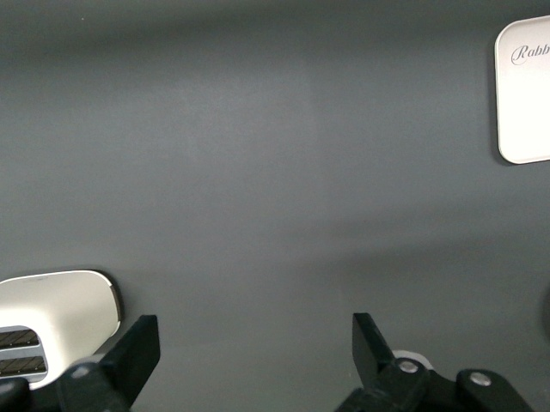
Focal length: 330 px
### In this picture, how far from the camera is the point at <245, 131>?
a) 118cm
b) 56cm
b) 56cm

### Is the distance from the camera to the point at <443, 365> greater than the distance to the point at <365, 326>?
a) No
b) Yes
b) Yes

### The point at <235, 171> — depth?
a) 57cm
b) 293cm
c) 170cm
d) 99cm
a) 57cm

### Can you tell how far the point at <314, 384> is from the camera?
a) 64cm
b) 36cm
a) 64cm

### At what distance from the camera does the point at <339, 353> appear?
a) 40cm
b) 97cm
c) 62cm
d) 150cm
c) 62cm

